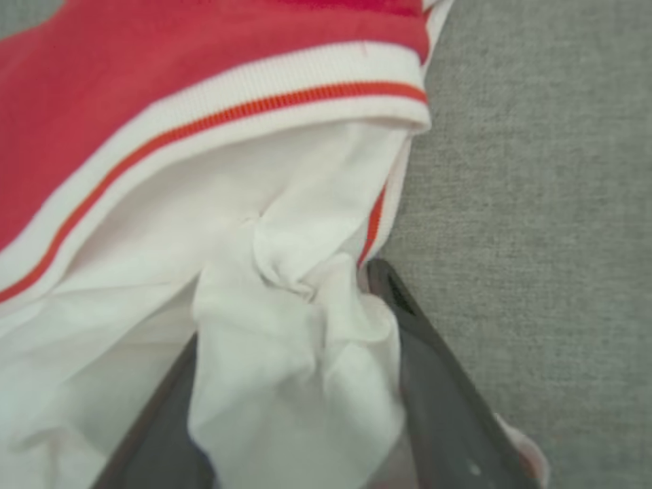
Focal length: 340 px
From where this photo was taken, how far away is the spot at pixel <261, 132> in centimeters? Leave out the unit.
7

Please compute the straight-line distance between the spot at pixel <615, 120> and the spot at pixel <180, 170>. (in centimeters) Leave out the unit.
11

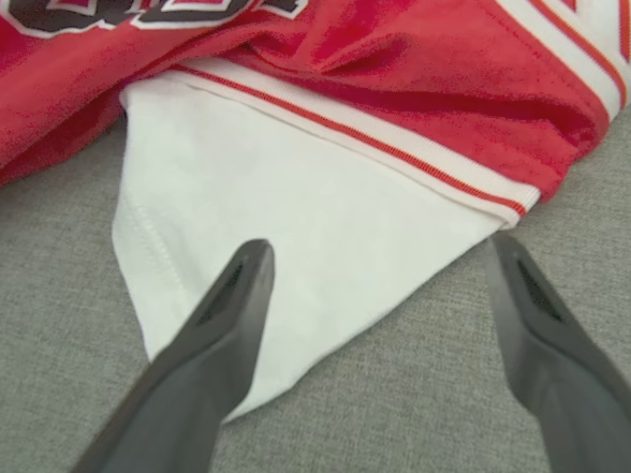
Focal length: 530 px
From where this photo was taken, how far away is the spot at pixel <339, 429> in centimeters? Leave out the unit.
16

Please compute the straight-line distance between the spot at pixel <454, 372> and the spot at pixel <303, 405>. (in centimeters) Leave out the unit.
5

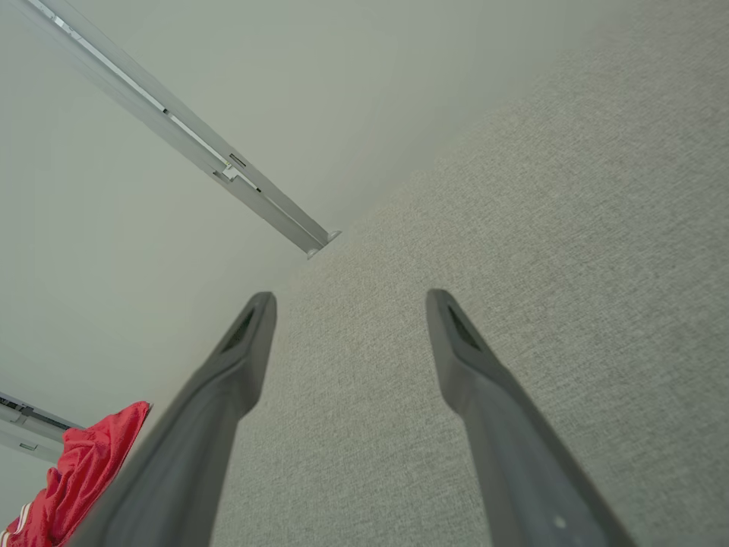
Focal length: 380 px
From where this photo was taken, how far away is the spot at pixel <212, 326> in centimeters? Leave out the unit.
97

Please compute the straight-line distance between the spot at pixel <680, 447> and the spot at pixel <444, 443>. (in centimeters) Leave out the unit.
10

